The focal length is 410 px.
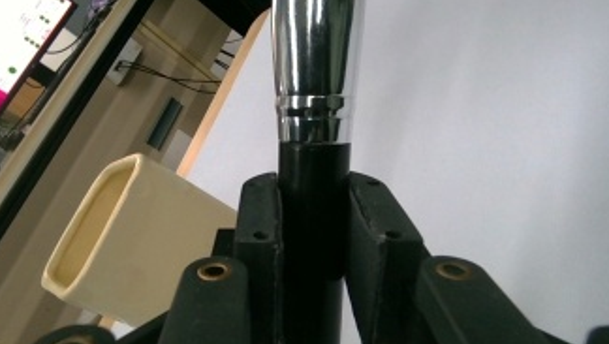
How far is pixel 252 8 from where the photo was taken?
1.400m

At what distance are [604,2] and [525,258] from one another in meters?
0.131

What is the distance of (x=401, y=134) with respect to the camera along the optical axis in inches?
9.82

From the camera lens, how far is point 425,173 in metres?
0.221

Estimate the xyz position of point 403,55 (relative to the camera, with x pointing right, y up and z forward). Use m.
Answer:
(0.068, 0.080, 0.291)

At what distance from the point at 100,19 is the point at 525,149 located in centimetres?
169.4

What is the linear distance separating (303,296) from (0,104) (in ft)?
5.847

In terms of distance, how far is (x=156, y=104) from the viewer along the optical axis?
1.506 metres

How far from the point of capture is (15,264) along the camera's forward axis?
3.781ft

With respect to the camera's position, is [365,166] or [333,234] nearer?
[333,234]

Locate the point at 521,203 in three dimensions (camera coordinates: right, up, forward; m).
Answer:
(0.090, -0.013, 0.177)

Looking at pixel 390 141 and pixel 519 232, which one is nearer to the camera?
pixel 519 232

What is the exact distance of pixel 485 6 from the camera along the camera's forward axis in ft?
0.851

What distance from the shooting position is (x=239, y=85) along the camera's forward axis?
0.475m

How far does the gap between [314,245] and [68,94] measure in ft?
4.032

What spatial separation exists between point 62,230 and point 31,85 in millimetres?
734

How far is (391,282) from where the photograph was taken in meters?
0.071

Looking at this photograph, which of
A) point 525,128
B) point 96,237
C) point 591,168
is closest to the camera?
point 591,168

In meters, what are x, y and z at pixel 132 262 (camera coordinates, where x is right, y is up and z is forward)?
(-0.083, -0.044, 0.189)

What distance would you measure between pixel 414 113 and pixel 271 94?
0.186 metres

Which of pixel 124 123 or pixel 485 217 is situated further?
pixel 124 123

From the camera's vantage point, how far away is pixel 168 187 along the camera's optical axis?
208 millimetres

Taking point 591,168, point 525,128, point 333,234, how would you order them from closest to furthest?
point 333,234, point 591,168, point 525,128
